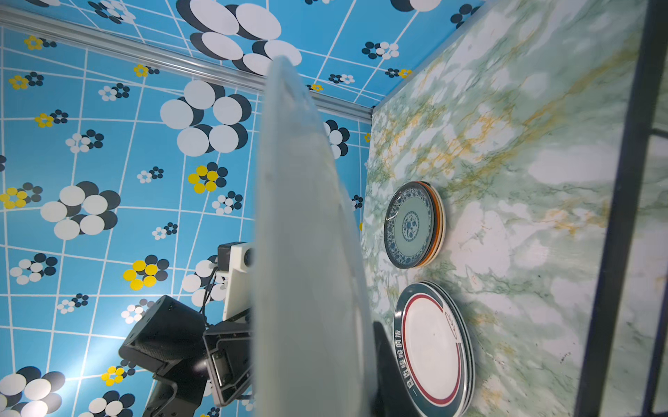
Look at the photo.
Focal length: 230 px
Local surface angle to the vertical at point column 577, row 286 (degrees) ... 90 degrees
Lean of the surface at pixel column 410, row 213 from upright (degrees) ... 87 degrees
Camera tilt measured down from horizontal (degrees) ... 17 degrees
